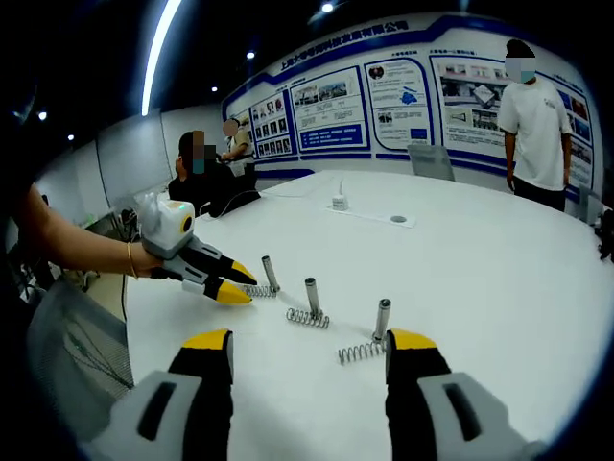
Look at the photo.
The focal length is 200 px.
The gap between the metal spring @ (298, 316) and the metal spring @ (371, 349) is 0.04 m.
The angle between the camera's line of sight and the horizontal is 25°.
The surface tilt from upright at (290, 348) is 90°.
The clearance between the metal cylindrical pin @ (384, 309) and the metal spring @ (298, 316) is 0.06 m.
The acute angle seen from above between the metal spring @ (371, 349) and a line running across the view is 4°.
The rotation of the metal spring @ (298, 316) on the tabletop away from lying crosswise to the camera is 24°.
